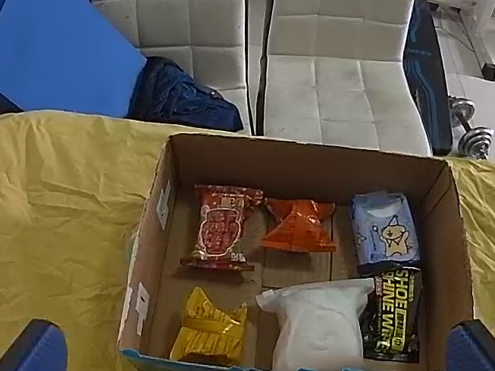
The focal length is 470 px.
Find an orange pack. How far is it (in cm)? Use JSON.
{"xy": [298, 224], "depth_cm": 51.1}
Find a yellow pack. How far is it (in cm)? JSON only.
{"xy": [208, 329], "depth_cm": 44.2}
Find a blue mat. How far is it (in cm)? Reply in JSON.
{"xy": [37, 45], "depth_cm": 70.4}
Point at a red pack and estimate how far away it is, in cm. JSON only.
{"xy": [223, 230], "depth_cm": 52.1}
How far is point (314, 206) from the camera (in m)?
0.544
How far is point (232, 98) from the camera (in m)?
1.125
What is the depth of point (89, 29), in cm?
83.5
